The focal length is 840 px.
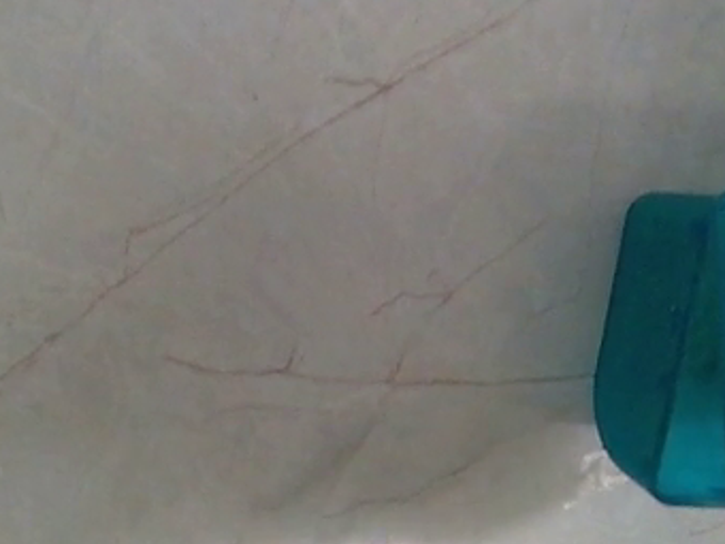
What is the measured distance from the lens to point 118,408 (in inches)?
4.29

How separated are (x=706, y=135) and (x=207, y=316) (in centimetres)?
7.4

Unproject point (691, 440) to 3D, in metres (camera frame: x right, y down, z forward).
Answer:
(0.040, 0.020, 0.101)

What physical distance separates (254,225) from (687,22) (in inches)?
2.58

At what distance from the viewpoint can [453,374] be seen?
0.117 m

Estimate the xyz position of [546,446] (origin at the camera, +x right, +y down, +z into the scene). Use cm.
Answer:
(2.7, 2.5, 12.1)

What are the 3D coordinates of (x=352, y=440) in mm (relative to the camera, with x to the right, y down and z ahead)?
(-1, 23, 116)

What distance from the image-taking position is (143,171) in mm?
106

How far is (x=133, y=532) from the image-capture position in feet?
0.365

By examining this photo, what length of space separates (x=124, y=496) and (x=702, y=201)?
0.084 metres

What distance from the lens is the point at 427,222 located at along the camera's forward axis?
114 mm

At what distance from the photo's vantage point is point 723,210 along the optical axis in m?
0.100

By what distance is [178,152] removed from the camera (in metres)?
0.107

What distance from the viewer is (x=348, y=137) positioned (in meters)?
0.110

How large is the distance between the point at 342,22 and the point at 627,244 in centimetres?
4.9

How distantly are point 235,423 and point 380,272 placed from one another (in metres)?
0.028

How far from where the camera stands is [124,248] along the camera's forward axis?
0.350 ft
